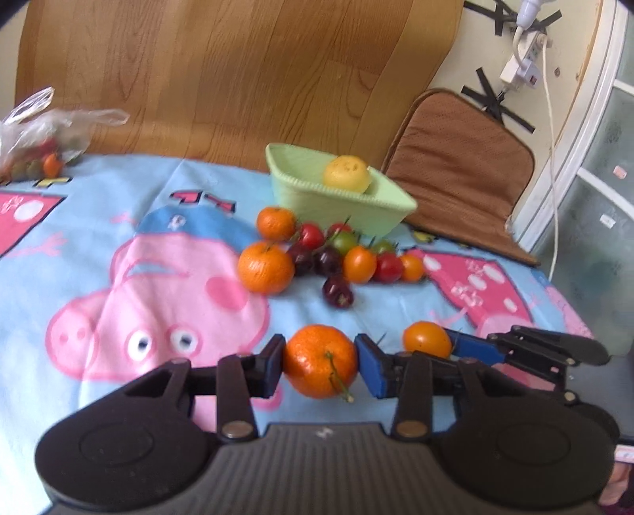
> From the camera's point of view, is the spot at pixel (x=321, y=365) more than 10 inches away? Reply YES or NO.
NO
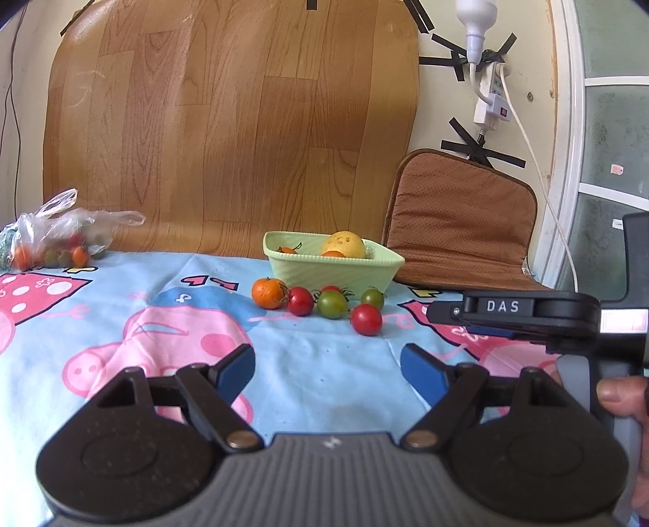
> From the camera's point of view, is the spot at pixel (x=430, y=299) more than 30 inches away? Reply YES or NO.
NO
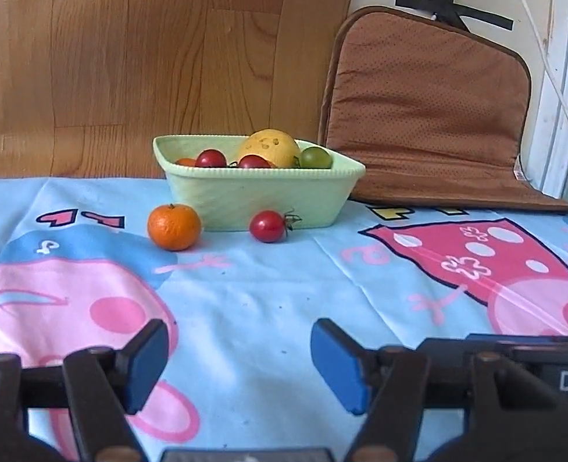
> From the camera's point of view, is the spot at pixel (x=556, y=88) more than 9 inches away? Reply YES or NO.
YES
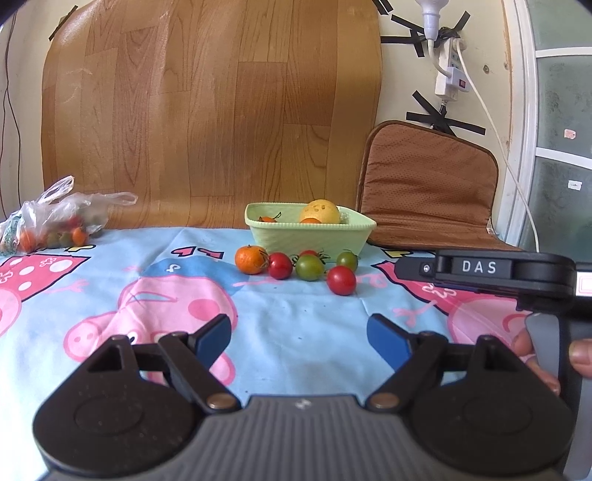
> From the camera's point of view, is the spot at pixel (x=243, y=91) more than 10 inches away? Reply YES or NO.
YES
